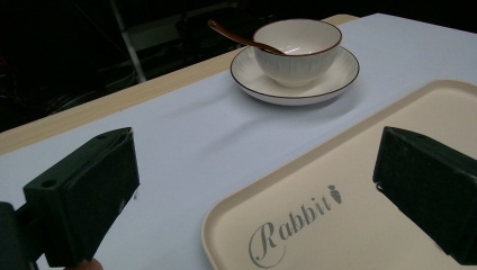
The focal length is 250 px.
Q: Does a 4.2 centimeters opening suffice to grasp the bowl across its width?
A: No B: Yes
A: A
Q: How far is the tray seen at (263, 233) to the spoon seen at (216, 26)?
A: 72.2 centimeters B: 20.2 centimeters C: 38.2 centimeters D: 136.4 centimeters
A: B
Q: depth from camera for the bowl
A: 36.0 centimeters B: 25.1 centimeters
A: A
